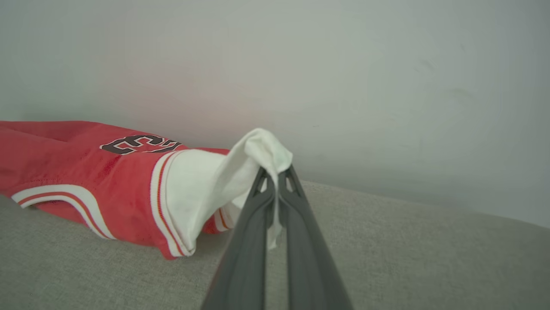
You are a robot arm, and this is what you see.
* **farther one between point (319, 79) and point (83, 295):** Point (319, 79)
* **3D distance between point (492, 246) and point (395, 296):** 0.13 m
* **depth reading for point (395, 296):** 0.16 m
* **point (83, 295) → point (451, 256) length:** 0.31 m
